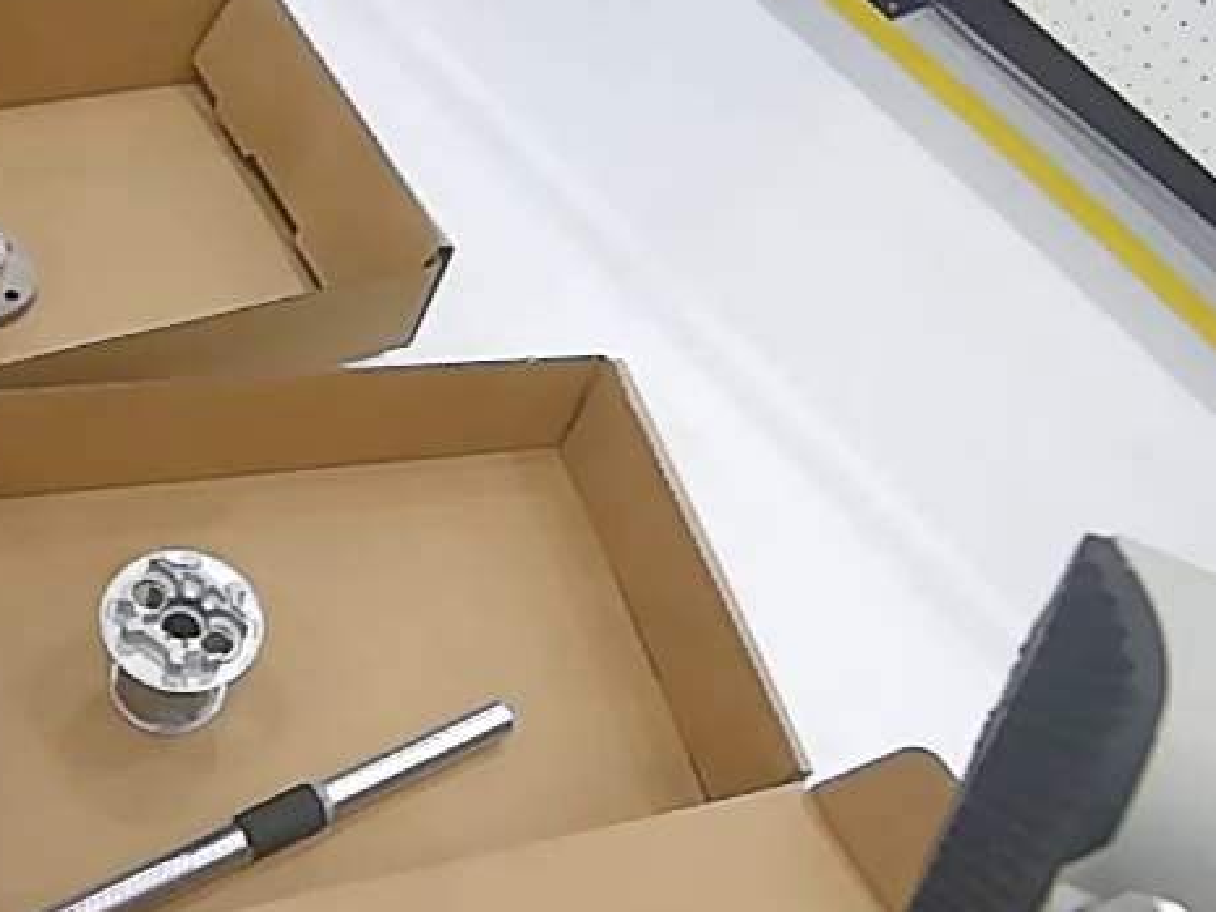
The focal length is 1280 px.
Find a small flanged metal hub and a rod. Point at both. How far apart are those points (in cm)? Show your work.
Small flanged metal hub: at (173, 620), depth: about 46.2 cm
Rod: at (278, 821), depth: about 45.7 cm
Offset across the image: about 8.1 cm
Depth offset = 46.2 - 45.7 = 0.5 cm
Straight-line distance = sqrt(offset across the image^2 + depth offset^2) = sqrt(8.1^2 + 0.5^2) = 8.1 cm
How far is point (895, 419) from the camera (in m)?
1.280
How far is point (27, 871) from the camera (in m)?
0.434
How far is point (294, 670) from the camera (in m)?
0.501
